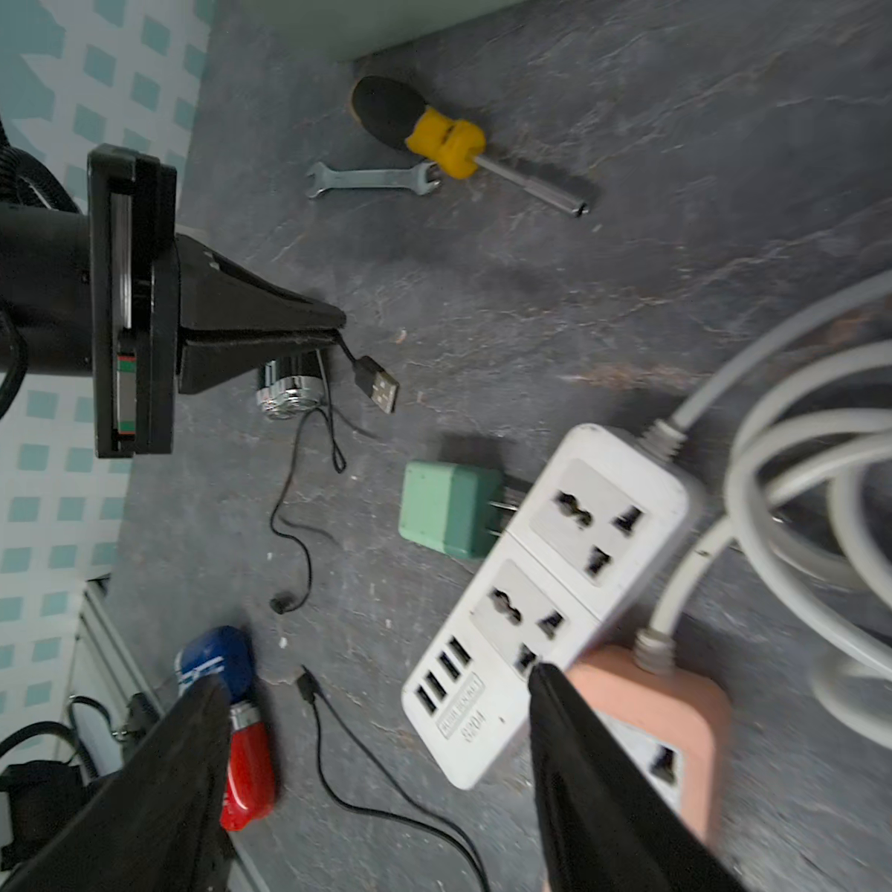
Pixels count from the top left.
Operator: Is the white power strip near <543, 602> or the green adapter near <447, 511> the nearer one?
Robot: The white power strip is the nearer one.
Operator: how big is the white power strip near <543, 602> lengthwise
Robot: Roughly 0.157 m at its longest.
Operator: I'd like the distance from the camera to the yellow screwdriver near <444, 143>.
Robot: I'd say 0.267 m.
